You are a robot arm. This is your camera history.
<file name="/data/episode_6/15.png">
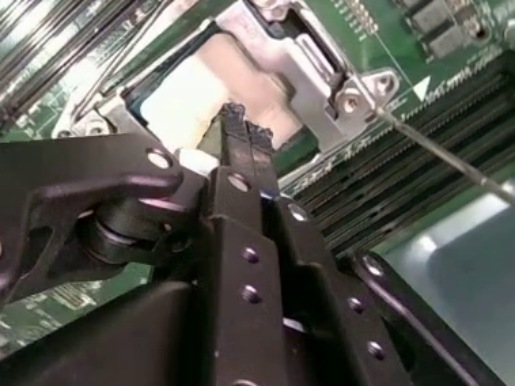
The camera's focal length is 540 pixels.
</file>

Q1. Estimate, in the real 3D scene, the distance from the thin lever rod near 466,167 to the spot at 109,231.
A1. 9.4cm

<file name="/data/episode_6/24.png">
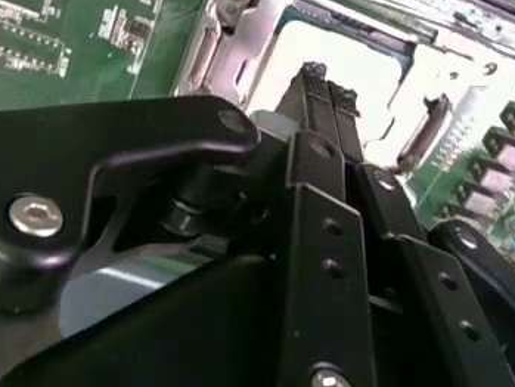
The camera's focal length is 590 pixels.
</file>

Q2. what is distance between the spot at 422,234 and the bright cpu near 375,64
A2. 7.5cm

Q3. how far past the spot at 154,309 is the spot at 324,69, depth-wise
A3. 9.5cm

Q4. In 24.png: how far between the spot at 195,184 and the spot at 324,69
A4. 7.8cm

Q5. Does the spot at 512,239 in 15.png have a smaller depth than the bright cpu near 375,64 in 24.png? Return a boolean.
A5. false

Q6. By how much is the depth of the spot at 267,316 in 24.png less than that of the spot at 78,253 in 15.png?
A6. 2.6cm

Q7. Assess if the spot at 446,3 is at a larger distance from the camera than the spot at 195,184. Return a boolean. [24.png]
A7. true

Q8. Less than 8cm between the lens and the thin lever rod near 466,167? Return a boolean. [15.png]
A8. false

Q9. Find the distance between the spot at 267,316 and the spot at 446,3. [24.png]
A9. 12.6cm

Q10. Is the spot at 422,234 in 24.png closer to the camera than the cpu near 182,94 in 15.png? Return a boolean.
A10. true

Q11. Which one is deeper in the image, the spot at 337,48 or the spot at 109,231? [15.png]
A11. the spot at 337,48

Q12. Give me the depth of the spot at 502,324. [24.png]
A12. 10.4cm

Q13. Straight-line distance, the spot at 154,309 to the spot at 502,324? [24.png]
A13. 6.4cm

